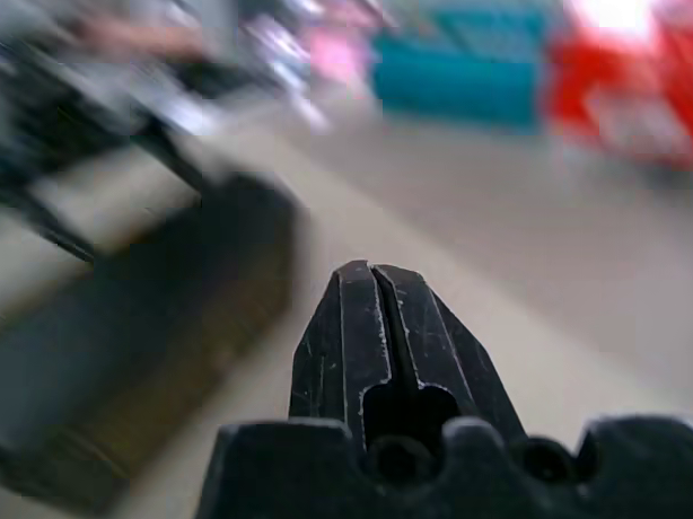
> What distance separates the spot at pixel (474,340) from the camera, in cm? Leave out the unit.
7.1
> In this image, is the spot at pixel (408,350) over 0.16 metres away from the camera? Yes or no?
No
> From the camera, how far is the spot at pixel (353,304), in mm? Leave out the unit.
74
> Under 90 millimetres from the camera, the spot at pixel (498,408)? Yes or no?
Yes
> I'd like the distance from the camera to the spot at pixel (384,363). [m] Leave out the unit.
0.063
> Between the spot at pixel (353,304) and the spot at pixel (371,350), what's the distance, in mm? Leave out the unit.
11
